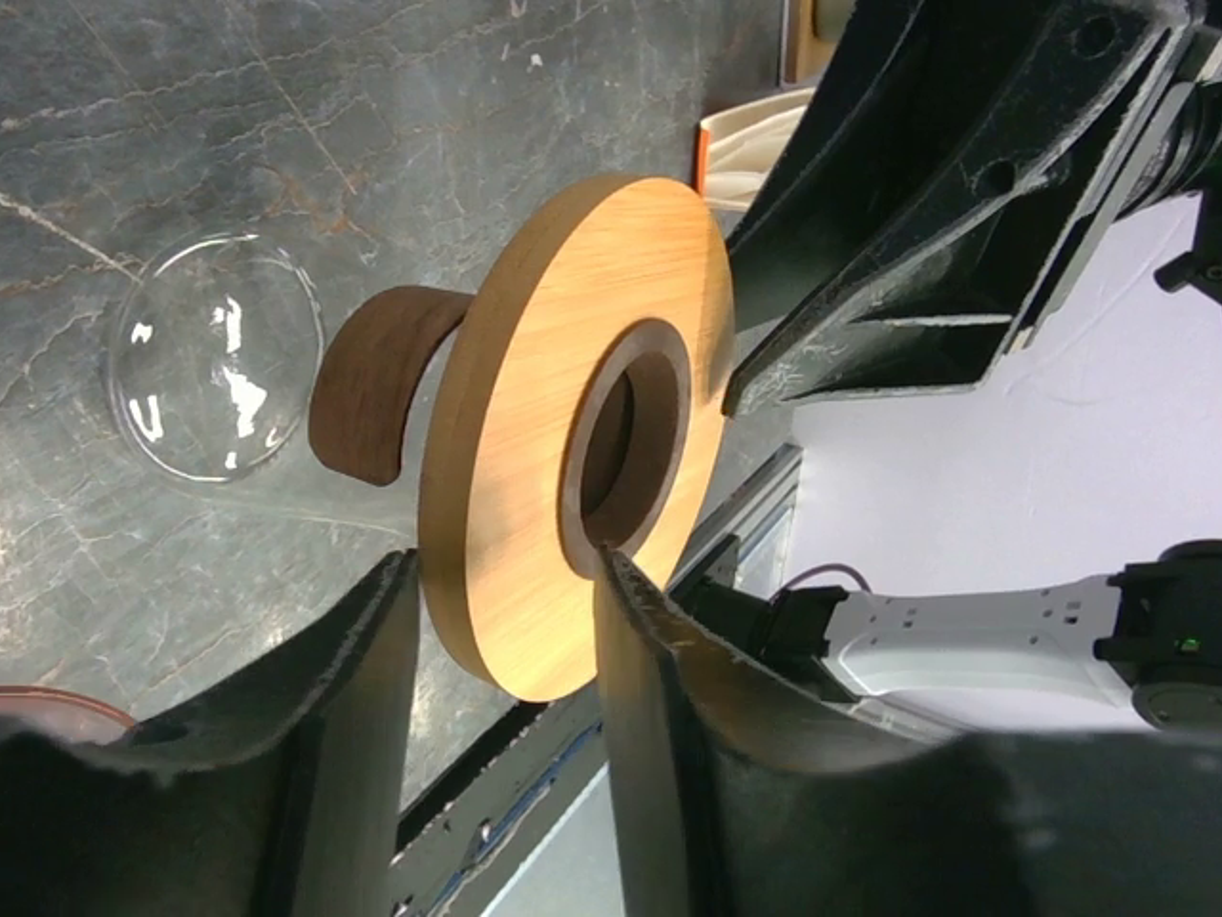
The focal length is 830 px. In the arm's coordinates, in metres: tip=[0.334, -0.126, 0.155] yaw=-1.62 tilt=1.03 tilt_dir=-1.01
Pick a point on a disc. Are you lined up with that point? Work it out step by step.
Disc: at (529, 480)
Going straight down, the gripper lands at: (488, 558)
Gap right in the picture ≈ 0.011 m
Gap up in the picture ≈ 0.012 m
Picture right, in the arm's axes = (cos(yaw), sin(yaw)) = (cos(-1.62), sin(-1.62)) = (-0.049, -0.999)
Picture up, in the arm's axes = (-sin(yaw), cos(yaw)) = (0.999, -0.049)
Move = gap right × picture right + gap up × picture up = 0.011 × (-0.049, -0.999) + 0.012 × (0.999, -0.049) = (0.011, -0.012) m
Goal = tip + move = (0.334, -0.126) + (0.011, -0.012) = (0.345, -0.138) m
Length of the move = √(0.011² + (-0.012)²) = 0.016 m
Lined up (within 0.02 m)? 0.016 < 0.02, so yes
